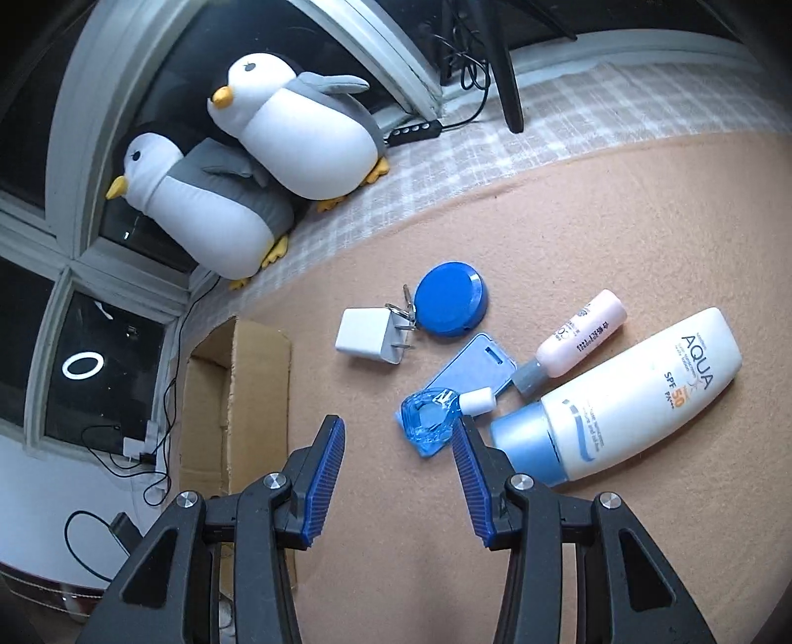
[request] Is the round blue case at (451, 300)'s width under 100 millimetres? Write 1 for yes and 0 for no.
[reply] 1
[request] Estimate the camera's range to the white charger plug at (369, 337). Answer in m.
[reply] about 0.208 metres
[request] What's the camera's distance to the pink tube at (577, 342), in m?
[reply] about 0.135 metres
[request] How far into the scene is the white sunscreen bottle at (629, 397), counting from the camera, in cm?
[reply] about 10.5 centimetres
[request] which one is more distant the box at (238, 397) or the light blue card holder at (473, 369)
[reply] the box
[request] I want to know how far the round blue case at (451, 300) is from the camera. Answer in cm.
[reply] about 19.1 centimetres
